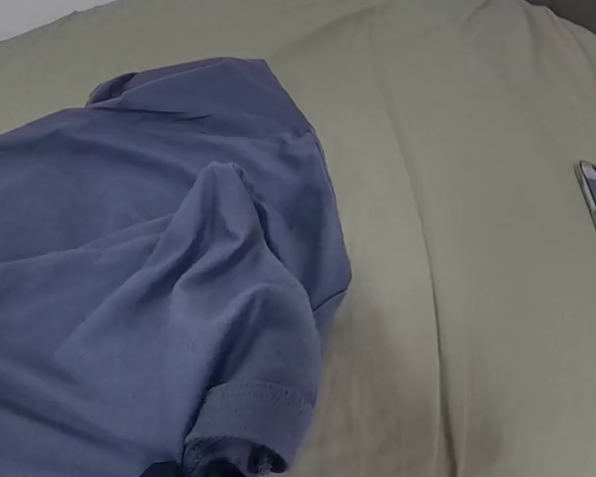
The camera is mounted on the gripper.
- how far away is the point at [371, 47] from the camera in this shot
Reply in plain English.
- The point at [371, 47] is at a depth of 41.8 cm.
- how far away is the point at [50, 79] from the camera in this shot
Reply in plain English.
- The point at [50, 79] is at a depth of 44.0 cm.
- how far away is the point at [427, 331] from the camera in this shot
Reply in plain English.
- The point at [427, 331] is at a depth of 19.1 cm.
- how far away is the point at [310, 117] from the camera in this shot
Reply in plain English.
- The point at [310, 117] is at a depth of 31.4 cm.
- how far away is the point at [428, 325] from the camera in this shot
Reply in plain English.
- The point at [428, 325] is at a depth of 19.3 cm.
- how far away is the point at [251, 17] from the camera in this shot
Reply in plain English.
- The point at [251, 17] is at a depth of 52.1 cm.
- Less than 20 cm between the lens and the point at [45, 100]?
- no
